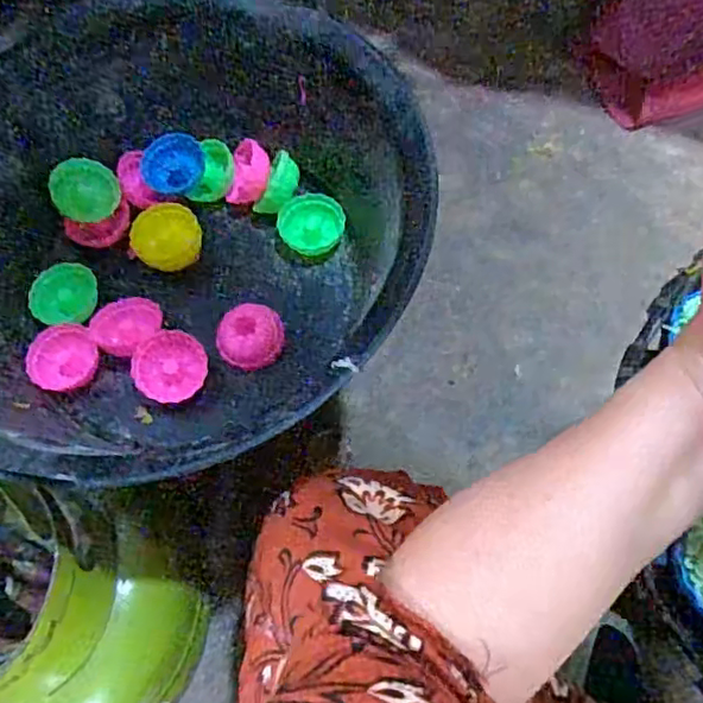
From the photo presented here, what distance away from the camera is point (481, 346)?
816mm

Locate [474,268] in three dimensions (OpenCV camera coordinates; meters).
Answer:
(0.153, -0.103, 0.851)

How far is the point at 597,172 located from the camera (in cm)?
90.3

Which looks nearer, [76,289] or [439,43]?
[76,289]

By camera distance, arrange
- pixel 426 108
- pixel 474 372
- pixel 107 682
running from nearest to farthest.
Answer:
pixel 107 682 → pixel 474 372 → pixel 426 108

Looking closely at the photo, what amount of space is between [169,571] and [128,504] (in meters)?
0.079

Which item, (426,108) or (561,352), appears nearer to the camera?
(561,352)

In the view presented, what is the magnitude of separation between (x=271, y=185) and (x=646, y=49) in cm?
67.3

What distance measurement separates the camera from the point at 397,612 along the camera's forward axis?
26.8cm

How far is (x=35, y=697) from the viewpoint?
1.690 feet

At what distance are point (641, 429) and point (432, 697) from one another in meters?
0.130

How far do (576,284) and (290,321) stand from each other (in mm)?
399

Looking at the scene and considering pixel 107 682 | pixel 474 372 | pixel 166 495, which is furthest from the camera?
pixel 474 372

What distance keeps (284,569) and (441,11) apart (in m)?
0.802

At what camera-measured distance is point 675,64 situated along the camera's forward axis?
979 millimetres

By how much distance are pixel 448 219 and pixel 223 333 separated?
39.7 centimetres

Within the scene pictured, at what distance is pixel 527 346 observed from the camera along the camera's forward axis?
0.818m

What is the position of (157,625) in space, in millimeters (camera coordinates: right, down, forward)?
(-167, 236, 588)

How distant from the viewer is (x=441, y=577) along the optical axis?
27.2 centimetres

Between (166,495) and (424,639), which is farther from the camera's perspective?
(166,495)

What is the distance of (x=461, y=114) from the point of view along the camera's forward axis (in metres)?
0.964

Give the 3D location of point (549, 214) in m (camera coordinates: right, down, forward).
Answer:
(0.256, -0.178, 0.885)

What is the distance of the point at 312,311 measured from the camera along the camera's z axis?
2.078 feet
